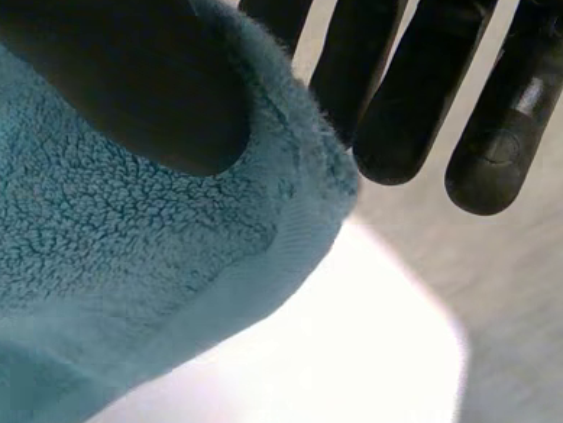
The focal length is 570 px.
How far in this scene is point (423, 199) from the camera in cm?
70.4

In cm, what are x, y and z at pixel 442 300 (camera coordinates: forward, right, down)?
(74.6, 21.2, 11.7)

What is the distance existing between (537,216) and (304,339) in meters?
0.322

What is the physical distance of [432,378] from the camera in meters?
0.638

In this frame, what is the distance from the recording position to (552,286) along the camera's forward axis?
0.687 m

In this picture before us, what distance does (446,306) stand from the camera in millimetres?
747

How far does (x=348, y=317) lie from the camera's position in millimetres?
625

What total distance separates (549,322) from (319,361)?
339 millimetres

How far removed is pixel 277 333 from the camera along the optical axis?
1.741 ft

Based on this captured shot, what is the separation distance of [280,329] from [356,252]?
8.14 inches

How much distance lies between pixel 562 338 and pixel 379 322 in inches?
9.82

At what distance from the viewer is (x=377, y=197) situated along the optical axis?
28.59 inches

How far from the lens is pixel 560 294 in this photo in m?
0.687

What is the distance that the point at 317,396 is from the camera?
20.28 inches

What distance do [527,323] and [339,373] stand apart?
11.95 inches

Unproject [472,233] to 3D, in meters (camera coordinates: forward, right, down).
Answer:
(0.699, 0.237, 0.028)

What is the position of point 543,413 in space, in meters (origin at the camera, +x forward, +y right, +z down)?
(0.756, 0.353, 0.272)
